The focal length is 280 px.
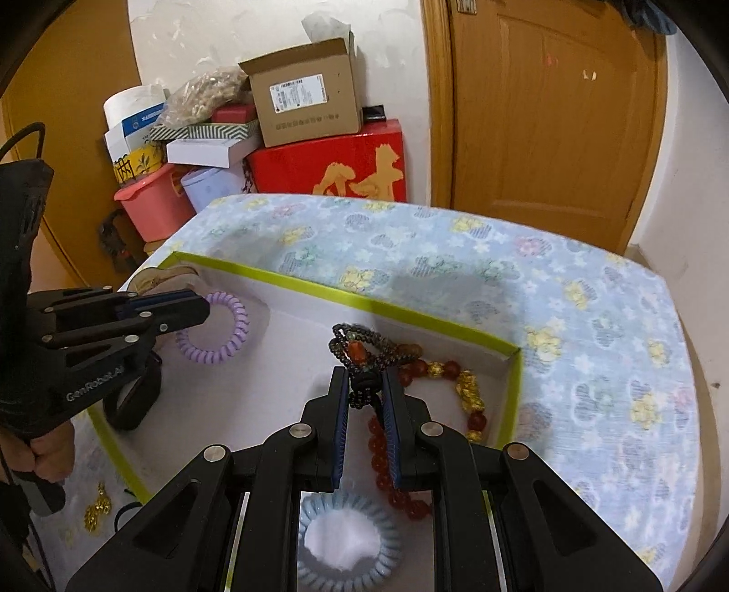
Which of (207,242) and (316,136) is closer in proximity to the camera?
(207,242)

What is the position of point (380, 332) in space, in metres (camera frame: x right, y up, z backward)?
(0.010, -0.015, -0.154)

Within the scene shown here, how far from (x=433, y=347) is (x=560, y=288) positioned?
123mm

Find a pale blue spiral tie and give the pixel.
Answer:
[346, 538]

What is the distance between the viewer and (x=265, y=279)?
0.175 meters

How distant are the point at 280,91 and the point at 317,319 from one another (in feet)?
2.046

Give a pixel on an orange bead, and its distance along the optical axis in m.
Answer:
[357, 351], 0.134 m

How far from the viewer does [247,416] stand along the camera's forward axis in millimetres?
140

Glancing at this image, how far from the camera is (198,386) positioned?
155 millimetres

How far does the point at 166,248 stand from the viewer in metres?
0.290

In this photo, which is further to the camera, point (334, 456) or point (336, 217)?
point (336, 217)

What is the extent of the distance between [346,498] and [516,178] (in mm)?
921

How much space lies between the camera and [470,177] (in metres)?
0.746

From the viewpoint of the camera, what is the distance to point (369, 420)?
0.432 feet

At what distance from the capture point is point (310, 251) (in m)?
0.233

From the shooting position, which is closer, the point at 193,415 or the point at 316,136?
the point at 193,415

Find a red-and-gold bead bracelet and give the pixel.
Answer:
(460,387)

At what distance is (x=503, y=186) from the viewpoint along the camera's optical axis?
74.9 cm

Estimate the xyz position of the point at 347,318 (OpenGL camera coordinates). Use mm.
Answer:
(-9, -8, -160)

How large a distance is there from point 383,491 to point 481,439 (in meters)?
0.051
